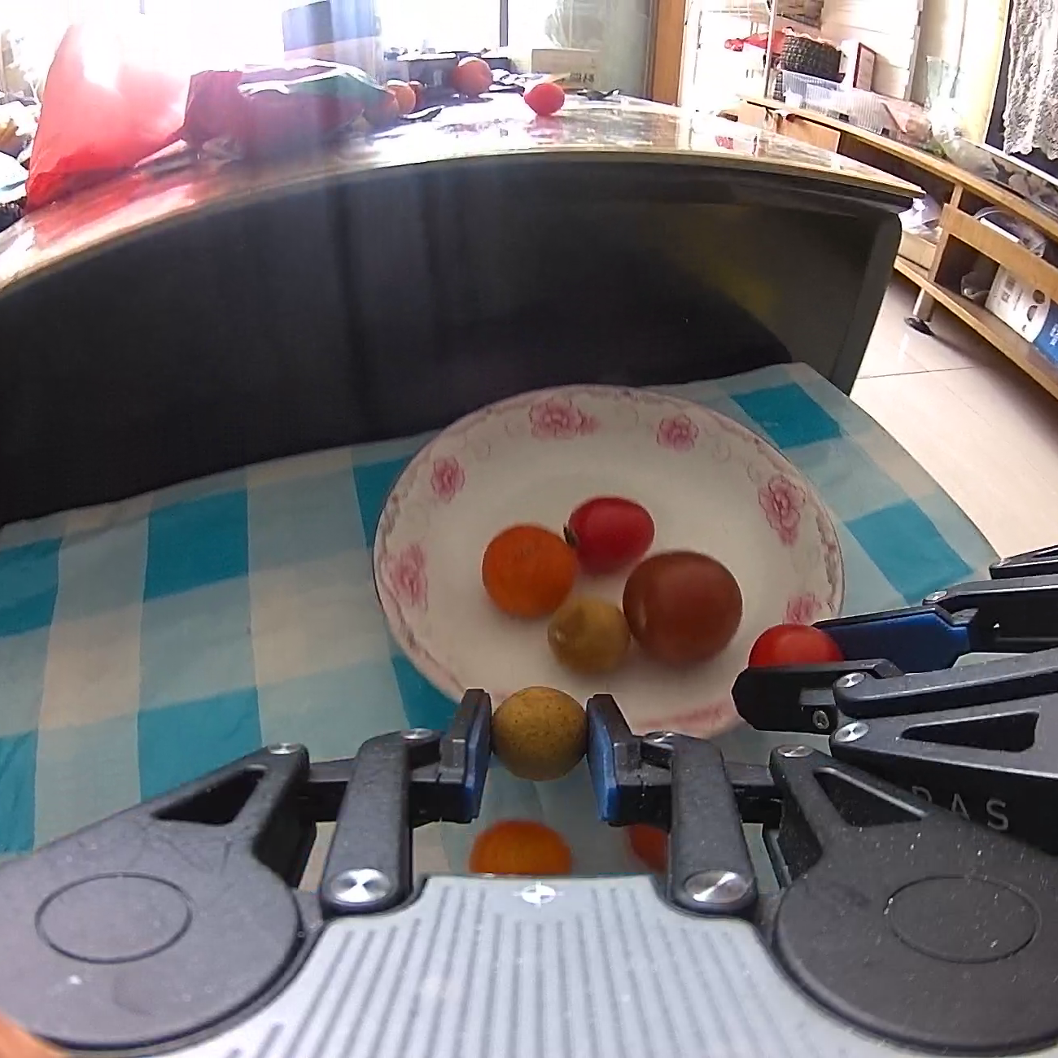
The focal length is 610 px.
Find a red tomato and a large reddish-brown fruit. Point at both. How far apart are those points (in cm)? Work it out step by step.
Red tomato: pixel (610, 531), depth ≈ 23.2 cm
Large reddish-brown fruit: pixel (683, 604), depth ≈ 19.8 cm
Difference across the image ≈ 3.3 cm
Depth difference = 23.2 − 19.8 = 3.4 cm
Straight-line distance = √(difference across the image² + depth difference²) = √(3.3² + 3.4²) = 4.7 cm
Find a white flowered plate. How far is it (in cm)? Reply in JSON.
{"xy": [719, 494], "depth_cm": 26.7}
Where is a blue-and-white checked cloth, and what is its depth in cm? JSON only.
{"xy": [126, 648], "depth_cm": 21.9}
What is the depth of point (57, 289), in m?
0.174
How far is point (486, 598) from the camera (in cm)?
23.6
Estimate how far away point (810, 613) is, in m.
0.209
